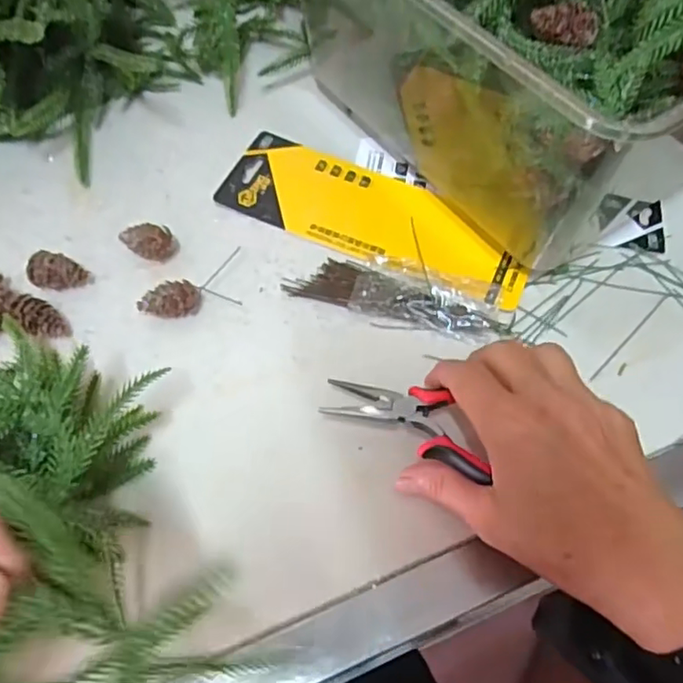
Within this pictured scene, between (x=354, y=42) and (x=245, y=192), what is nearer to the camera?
(x=245, y=192)

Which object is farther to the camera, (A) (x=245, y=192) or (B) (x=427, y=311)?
(A) (x=245, y=192)

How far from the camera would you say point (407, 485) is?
31.1 centimetres

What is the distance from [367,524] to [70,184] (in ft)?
1.054

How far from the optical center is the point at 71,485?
273 mm

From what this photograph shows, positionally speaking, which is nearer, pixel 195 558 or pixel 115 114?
pixel 195 558

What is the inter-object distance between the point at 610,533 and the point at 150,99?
44.8 cm

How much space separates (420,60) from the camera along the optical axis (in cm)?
48.3

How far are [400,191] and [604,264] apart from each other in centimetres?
14.9

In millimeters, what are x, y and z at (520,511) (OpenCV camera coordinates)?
(78, 74, 257)

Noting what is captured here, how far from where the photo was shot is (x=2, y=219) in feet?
1.369

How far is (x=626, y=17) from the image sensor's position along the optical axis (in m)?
0.317

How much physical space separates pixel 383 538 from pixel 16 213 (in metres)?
0.336

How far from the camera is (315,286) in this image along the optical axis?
1.267ft

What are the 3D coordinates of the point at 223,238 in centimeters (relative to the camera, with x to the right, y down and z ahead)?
(-8.1, -7.1, 40.9)

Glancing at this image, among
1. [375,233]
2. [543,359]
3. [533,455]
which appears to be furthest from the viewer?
[375,233]

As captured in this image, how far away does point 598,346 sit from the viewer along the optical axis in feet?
1.207

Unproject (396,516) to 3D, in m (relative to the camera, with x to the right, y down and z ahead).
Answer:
(0.029, 0.092, 0.313)

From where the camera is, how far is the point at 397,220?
414mm

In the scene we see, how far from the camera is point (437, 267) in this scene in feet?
1.272

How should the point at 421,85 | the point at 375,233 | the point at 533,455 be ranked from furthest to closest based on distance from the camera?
the point at 421,85 → the point at 375,233 → the point at 533,455

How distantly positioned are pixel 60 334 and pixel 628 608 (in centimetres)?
32.9
